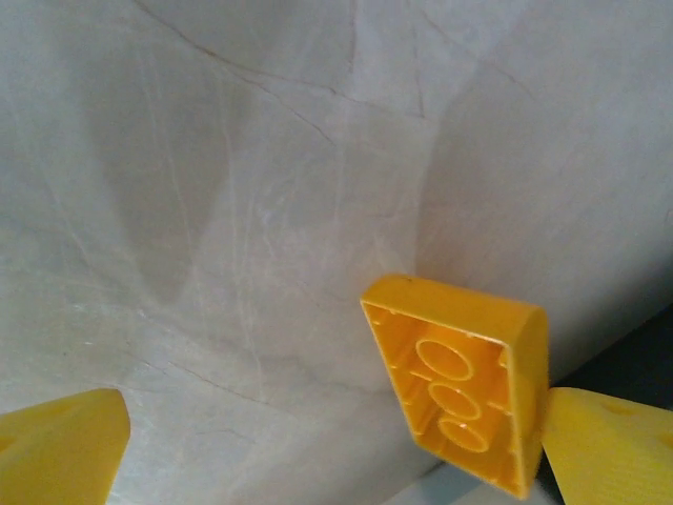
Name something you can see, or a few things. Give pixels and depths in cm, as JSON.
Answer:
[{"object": "yellow lego", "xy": [463, 384], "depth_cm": 8.8}, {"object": "desk", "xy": [211, 210], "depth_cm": 8.1}]

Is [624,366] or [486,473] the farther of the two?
[624,366]

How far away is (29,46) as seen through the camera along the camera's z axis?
61mm

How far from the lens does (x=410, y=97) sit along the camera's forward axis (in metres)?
0.08

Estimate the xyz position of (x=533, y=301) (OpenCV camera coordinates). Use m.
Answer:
(0.058, 0.014, 0.118)

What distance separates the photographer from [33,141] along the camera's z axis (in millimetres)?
68

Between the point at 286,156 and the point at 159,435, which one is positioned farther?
the point at 159,435

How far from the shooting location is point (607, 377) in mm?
141

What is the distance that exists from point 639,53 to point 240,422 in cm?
13.1

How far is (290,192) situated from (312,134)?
0.01 meters

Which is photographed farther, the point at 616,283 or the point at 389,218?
the point at 616,283

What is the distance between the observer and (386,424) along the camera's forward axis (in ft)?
0.44

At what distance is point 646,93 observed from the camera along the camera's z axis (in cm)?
8.9

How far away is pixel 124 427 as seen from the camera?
0.302ft

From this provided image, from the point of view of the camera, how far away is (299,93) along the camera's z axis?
2.88 inches

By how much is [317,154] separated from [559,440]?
0.08m

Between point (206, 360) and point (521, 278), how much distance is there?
0.09 meters

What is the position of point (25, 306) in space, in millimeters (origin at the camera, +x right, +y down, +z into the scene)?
(-62, 11, 84)
